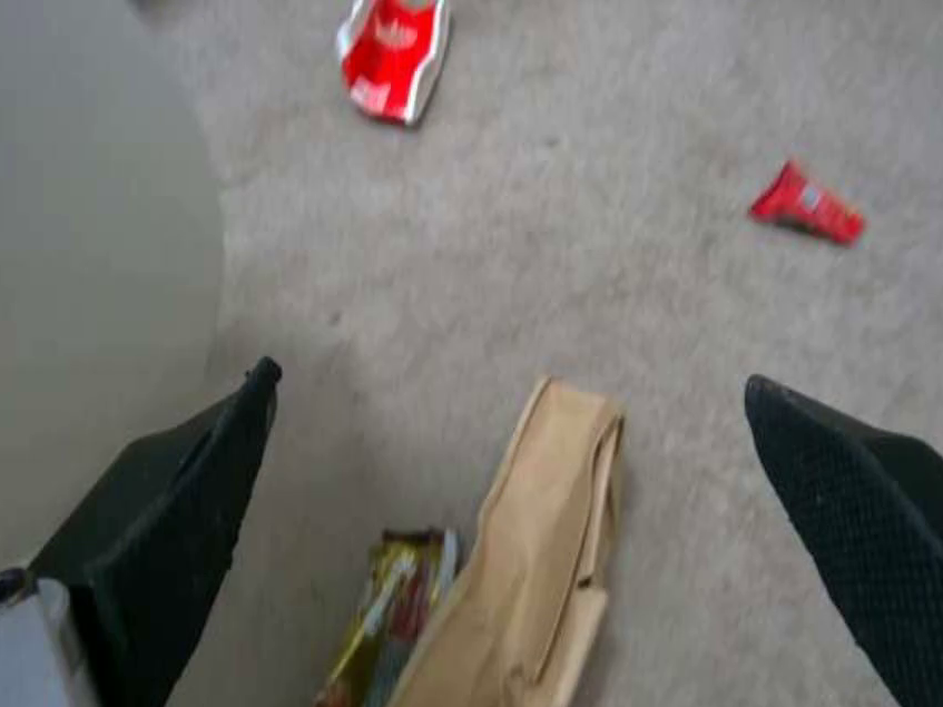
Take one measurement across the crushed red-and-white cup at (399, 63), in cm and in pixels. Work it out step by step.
Physical size ≈ 9.0 cm
Opposite edges: (340, 63), (443, 63)
Apparent size = 443 - 340 = 103 px
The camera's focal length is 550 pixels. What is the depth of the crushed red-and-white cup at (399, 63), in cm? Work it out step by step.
Distance from the camera = focal length * physical size / apparent size = 550 * 9.0 / 103 = 48.1 cm
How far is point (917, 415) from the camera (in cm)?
30.6
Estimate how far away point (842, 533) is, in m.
0.092
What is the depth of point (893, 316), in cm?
33.6
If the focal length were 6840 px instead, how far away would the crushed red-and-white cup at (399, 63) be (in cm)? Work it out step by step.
Distance from the camera = focal length * physical size / apparent size = 6840 * 9.0 / 103 = 597.7 cm
